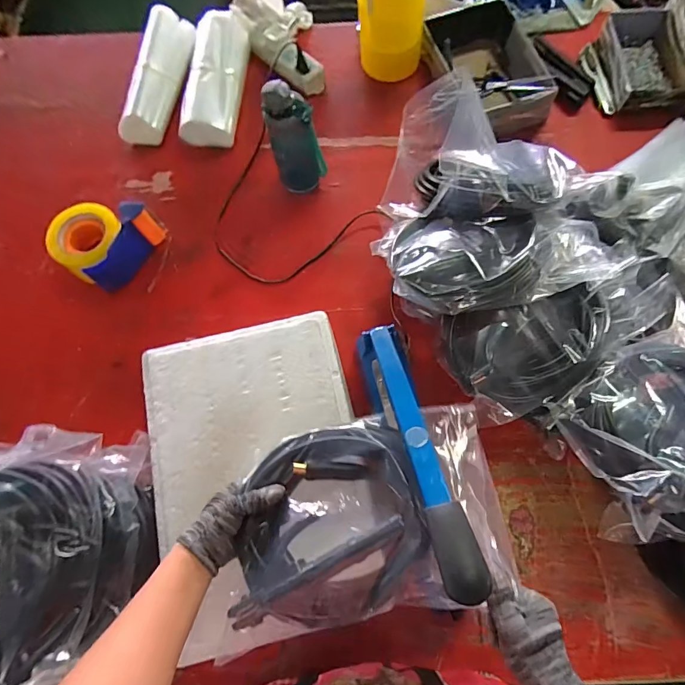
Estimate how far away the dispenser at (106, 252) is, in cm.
68.8
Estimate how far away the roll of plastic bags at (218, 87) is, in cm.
77.6
